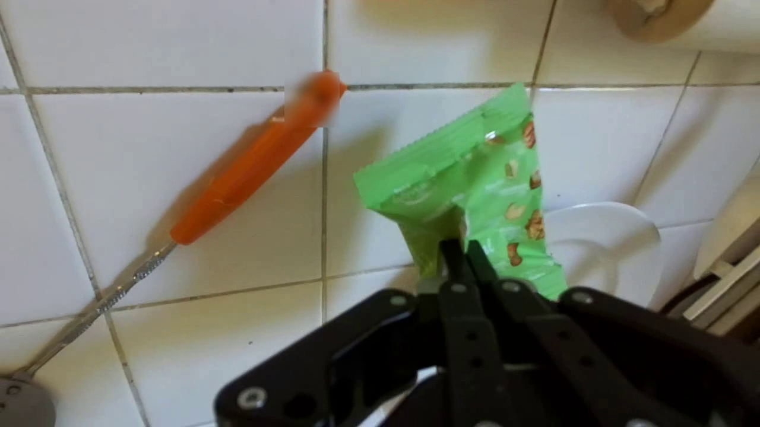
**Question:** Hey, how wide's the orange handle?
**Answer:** about 15 mm

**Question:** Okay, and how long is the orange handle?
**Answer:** about 104 mm

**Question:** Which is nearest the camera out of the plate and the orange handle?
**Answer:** the orange handle

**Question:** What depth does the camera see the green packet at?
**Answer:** about 151 mm

